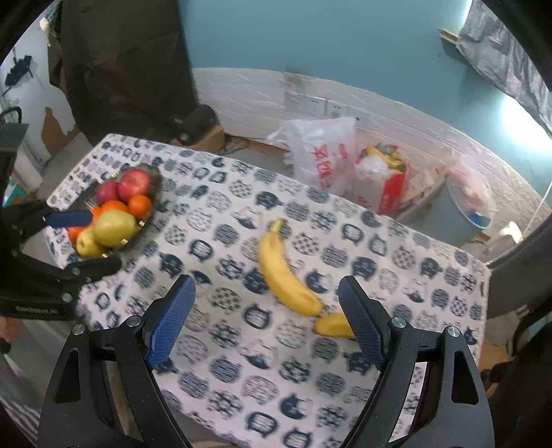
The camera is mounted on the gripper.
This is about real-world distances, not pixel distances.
distance from pixel (173,242) to pixel (160,86) is roughly 33 inches
Between pixel (360,137) and pixel (173,242), the lens is nearest to pixel (173,242).
Pixel (222,350) appears at a camera distance of 9 inches.
